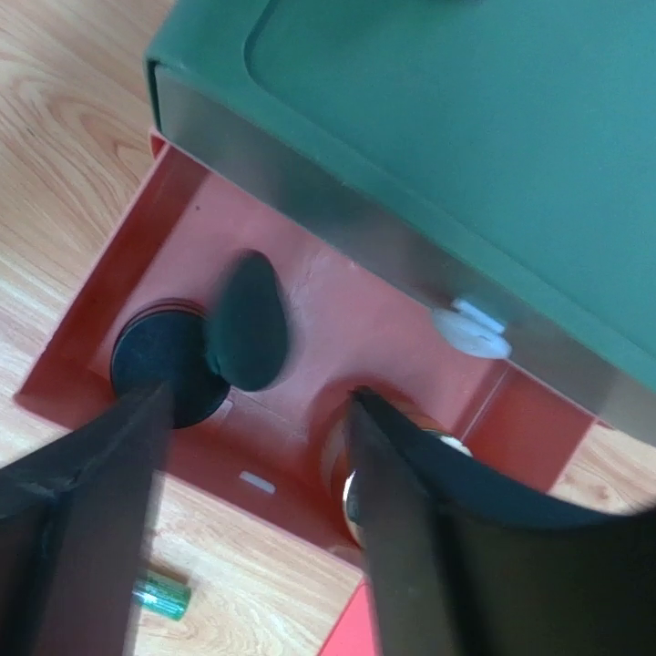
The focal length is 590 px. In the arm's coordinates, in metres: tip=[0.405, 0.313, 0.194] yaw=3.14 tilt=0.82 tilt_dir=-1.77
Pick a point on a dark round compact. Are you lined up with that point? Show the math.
Dark round compact: at (152, 348)
Going straight down, the gripper lands at: (217, 358)
Error right in the image ≈ -0.023 m
Error up in the image ≈ 0.004 m
Image right, in the arm's axes = (cos(yaw), sin(yaw)) = (cos(3.14), sin(3.14)) = (-1.000, 0.002)
Image up, in the arm's axes = (-sin(yaw), cos(yaw)) = (-0.002, -1.000)
Move = error right * image right + error up * image up = -0.023 * (-1.000, 0.002) + 0.004 * (-0.002, -1.000) = (0.023, -0.004) m
New position = tip + move = (0.405, 0.313) + (0.023, -0.004) = (0.428, 0.309) m
Distance to move = sqrt(0.023^2 + (-0.004)^2) = 0.023 m
Lined up (within 0.02 m)? 0.023 >= 0.02, so no
